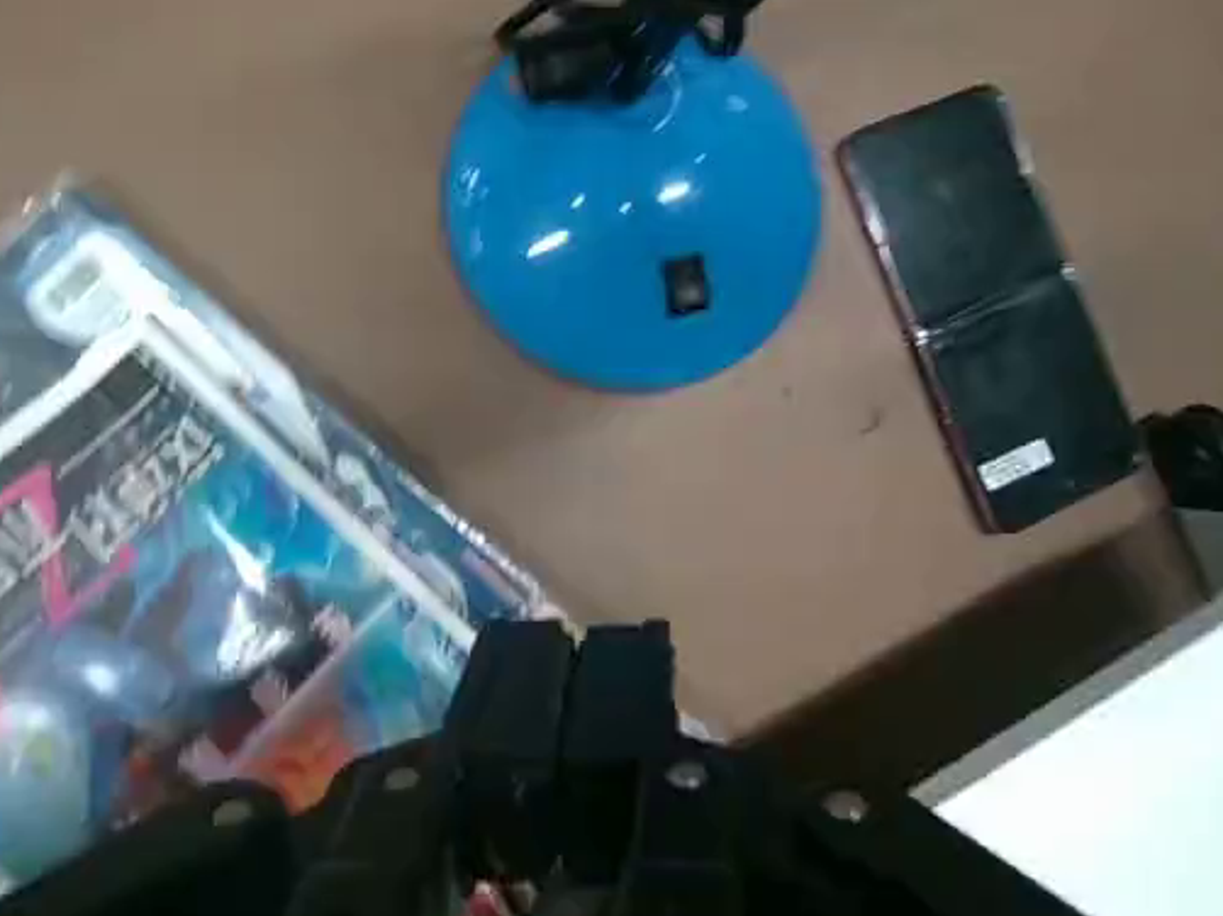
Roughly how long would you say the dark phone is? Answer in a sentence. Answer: Taking its longest dimension, the dark phone measures about 6.6 in.
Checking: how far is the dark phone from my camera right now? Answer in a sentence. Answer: The dark phone lies at roughly 14.6 in from the camera.
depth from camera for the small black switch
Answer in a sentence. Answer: From where the picture was taken, the small black switch is about 12.5 in away.
